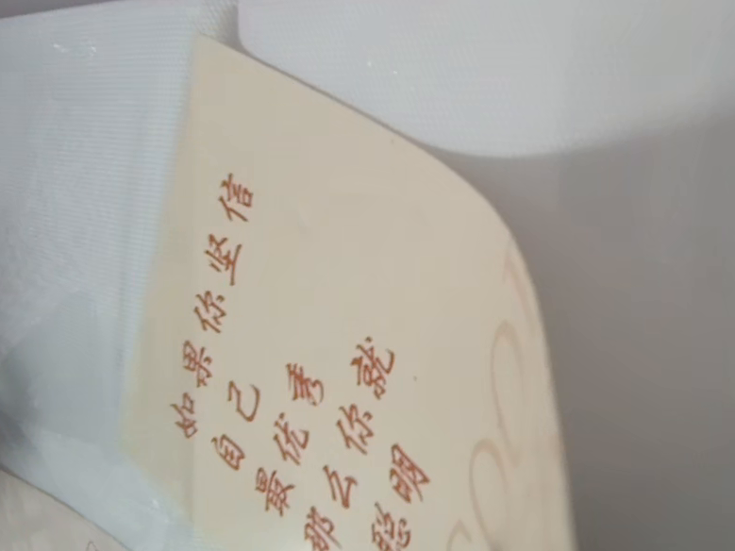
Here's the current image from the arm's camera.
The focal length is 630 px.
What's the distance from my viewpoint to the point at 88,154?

0.193 m

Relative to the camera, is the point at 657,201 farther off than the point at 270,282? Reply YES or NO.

NO

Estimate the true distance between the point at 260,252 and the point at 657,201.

0.087 m

